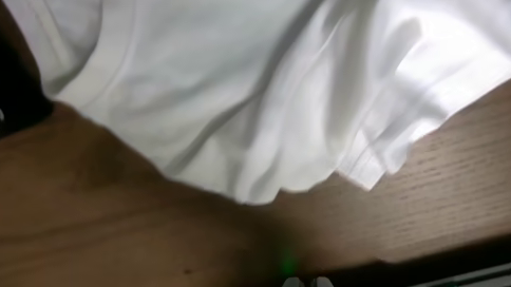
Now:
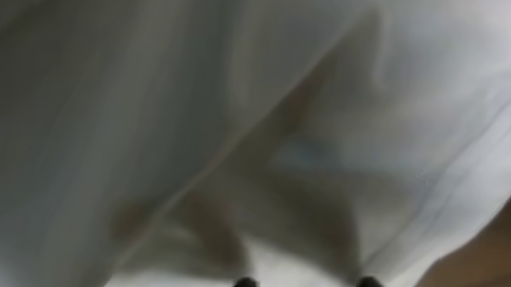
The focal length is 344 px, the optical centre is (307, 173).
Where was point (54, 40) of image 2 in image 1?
out of view
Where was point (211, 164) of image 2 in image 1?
out of view
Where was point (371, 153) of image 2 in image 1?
out of view
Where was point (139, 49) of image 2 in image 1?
out of view
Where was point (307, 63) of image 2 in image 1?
out of view
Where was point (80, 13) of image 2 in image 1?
out of view
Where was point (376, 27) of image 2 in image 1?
out of view
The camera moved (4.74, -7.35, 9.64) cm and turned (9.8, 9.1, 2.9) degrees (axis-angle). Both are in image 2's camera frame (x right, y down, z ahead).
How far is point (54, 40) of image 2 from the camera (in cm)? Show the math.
In image 1: out of view, so can't triangulate
Depth by eye ≈ 7.2 cm
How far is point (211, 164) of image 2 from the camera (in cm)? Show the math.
In image 1: out of view, so can't triangulate
Depth by eye ≈ 8.8 cm
